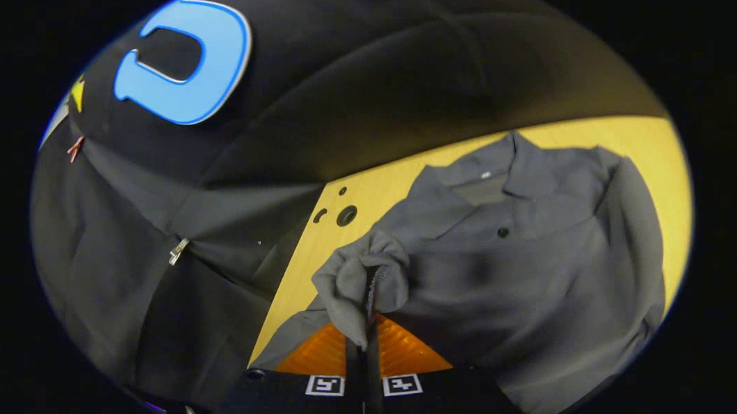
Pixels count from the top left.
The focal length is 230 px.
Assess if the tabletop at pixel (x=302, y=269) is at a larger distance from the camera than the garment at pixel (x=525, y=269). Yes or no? yes
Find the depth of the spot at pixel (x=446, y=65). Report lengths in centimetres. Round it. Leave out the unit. 21
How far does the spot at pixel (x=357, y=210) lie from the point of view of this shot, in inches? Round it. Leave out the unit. 18
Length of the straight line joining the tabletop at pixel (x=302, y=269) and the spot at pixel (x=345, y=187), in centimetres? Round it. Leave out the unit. 24
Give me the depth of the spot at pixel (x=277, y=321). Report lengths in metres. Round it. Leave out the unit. 0.34
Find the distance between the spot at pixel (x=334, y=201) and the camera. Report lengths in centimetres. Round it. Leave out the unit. 54
